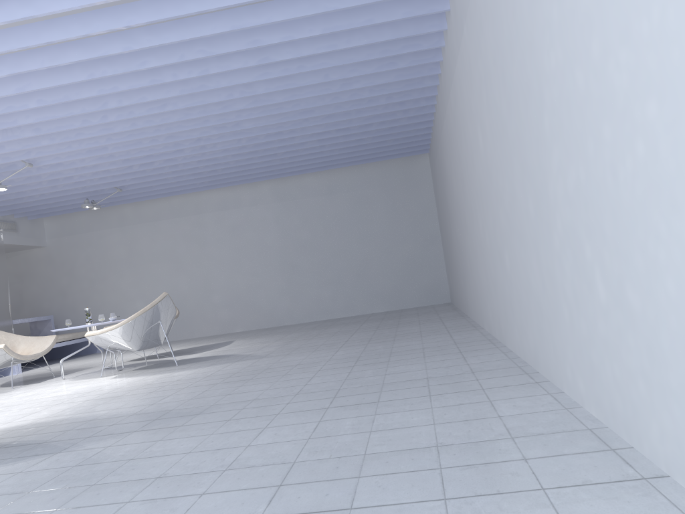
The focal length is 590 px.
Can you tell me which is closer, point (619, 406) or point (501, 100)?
point (619, 406)

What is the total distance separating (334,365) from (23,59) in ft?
10.5

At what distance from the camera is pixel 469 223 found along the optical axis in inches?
206

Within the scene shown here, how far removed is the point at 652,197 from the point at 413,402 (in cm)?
166

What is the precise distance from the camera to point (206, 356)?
6.57m

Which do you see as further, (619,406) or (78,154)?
(78,154)

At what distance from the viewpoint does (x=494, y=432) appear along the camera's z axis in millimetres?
2084

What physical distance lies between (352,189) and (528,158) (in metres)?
7.67

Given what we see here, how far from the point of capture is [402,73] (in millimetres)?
5766

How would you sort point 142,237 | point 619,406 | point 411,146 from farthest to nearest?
point 142,237, point 411,146, point 619,406

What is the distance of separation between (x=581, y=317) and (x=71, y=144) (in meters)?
6.04

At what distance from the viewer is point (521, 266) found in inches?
121

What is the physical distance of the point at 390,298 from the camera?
10.0 m

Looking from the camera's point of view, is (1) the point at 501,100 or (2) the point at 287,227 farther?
(2) the point at 287,227

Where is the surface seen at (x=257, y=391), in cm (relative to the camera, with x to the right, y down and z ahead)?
(-53, 84, 371)

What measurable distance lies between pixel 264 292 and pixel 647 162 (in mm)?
9190

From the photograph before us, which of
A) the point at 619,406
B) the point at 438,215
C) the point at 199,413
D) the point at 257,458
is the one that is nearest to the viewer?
the point at 619,406

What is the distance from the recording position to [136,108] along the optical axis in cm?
570

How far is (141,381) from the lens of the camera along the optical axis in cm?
513

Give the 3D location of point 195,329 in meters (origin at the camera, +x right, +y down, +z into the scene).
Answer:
(-2.57, 1.27, 10.39)

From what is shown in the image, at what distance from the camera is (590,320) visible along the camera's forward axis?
1974 mm

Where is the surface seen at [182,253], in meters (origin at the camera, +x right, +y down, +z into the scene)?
(-2.81, -0.06, 10.46)

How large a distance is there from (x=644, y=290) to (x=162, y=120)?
5.45 m
